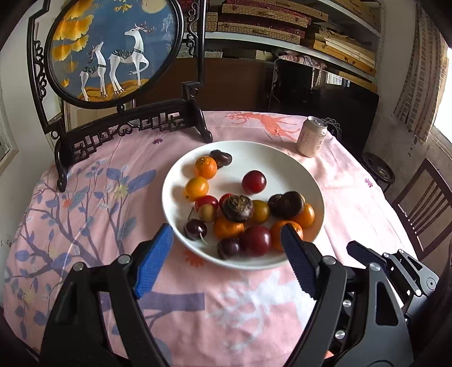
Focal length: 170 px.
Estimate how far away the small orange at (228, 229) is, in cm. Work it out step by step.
Real size ≈ 3.4 cm
Endpoints: (213, 224), (239, 234)
Size in pixels = √((239 - 213)² + (234 - 224)²) = 28 px
Depth = focal length × real size / size in pixels = 170 × 3.4 / 28 = 20.6 cm
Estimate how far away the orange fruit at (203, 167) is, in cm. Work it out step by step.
Real size ≈ 3.7 cm
Endpoints: (194, 167), (217, 167)
Size in pixels = 217 - 194 = 23 px
Depth = focal length × real size / size in pixels = 170 × 3.7 / 23 = 27.3 cm
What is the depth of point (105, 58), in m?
0.214
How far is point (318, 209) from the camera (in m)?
0.242
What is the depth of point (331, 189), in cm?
31.0
